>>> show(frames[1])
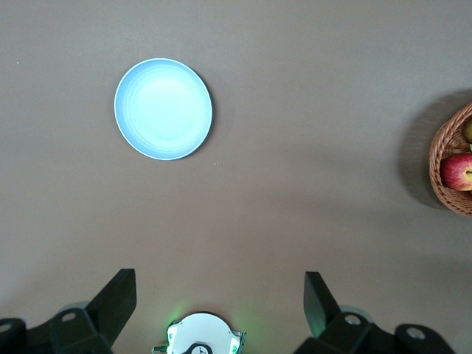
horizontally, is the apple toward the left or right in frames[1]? Right
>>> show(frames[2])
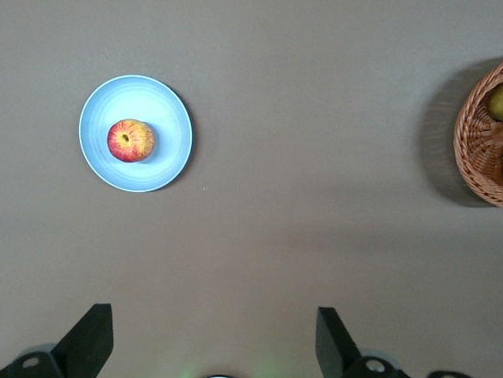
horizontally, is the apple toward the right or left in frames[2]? Left
